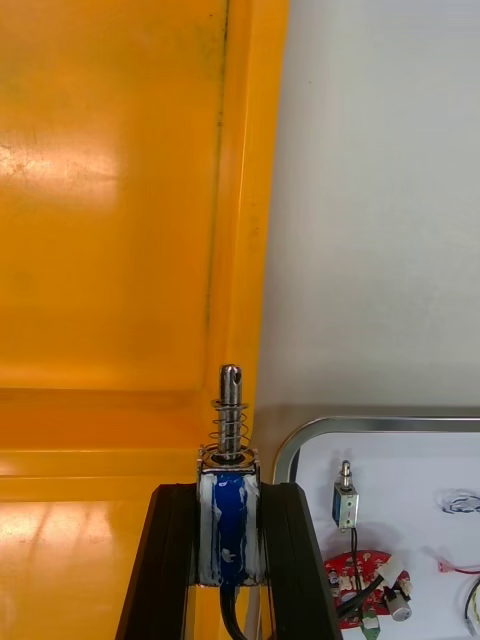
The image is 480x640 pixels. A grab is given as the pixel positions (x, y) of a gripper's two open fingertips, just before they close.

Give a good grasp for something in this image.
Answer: [[321, 489], [365, 486]]

